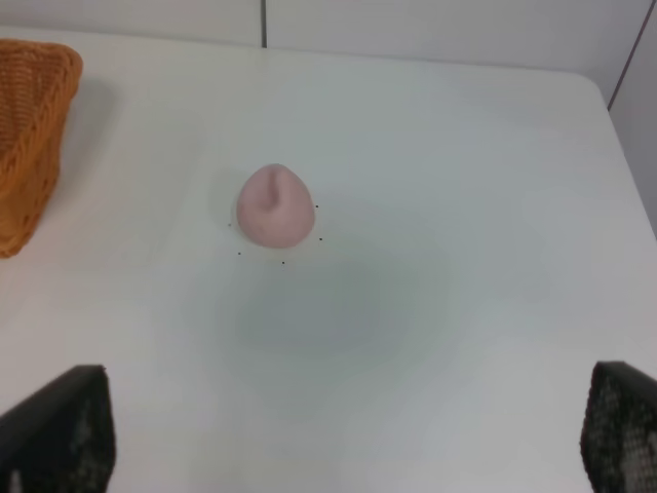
Measured across, the peach comes to 6.6 cm.
The distance separating the peach @ [275, 205] and the basket @ [31, 135] is roughly 18.1 cm.
